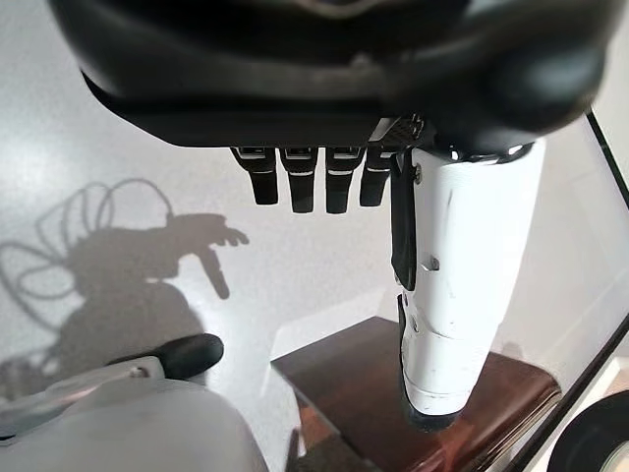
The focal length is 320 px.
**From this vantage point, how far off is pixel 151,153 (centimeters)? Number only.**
51.1

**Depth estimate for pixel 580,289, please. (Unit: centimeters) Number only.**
103.1

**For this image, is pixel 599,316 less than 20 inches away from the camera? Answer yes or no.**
No

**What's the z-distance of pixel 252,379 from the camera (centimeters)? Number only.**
50.1

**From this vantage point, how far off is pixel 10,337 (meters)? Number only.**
0.384

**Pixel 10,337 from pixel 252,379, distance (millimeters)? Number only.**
309

